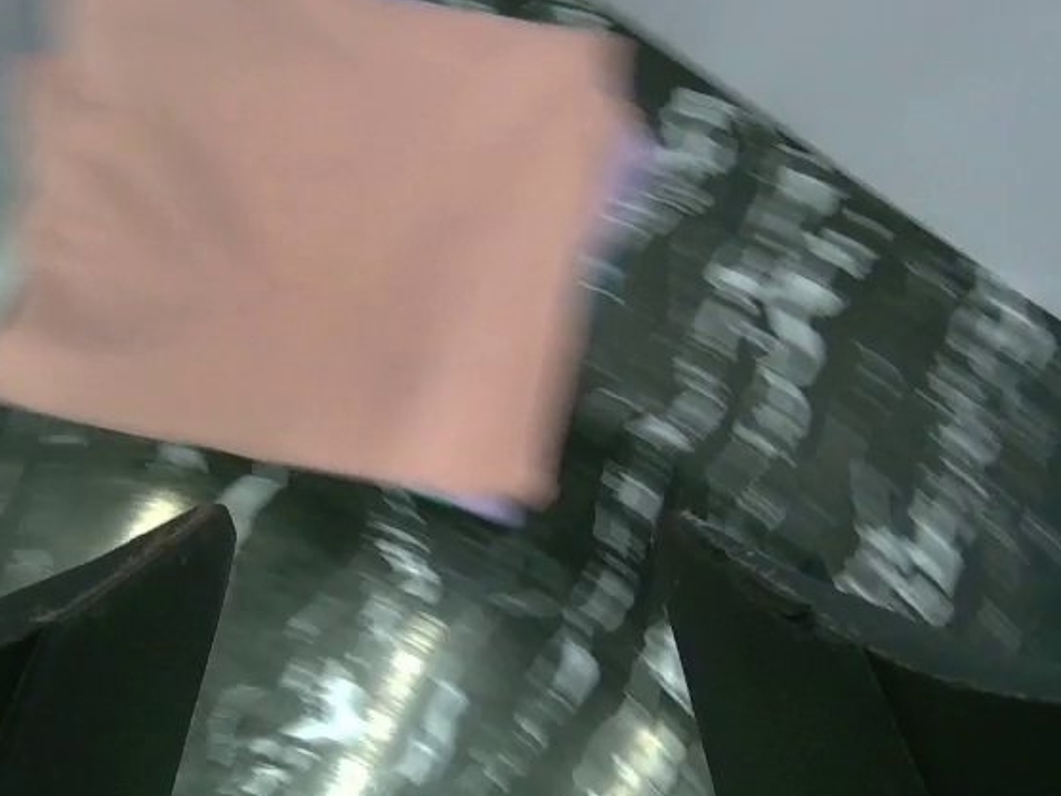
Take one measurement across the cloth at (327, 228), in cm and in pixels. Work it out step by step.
Real size ~ 23.4 cm
Endpoints: (23, 173), (577, 274)
Size in the image = sqrt((577 - 23)**2 + (274 - 173)**2) = 563 px
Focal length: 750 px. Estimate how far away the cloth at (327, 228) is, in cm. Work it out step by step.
Distance from the camera = focal length * real size / size in the image = 750 * 23.4 / 563 = 31.2 cm
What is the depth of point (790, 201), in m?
0.439
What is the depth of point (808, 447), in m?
0.434
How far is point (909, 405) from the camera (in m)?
0.449
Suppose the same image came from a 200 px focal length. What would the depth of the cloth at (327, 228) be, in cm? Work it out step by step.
Distance from the camera = focal length * real size / size in the image = 200 * 23.4 / 563 = 8.3 cm
